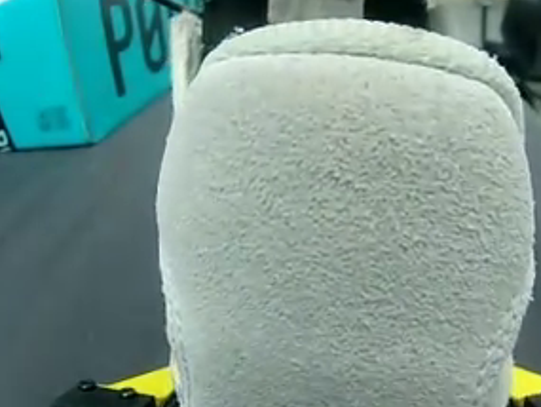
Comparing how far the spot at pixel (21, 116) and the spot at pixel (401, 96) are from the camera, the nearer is the spot at pixel (401, 96).
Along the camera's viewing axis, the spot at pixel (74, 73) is 0.313 m out.
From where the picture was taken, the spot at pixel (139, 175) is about 0.283 m away.
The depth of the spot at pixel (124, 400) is 0.077 m.
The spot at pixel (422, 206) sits 0.052 m from the camera.
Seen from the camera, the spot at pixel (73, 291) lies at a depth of 0.188 m.
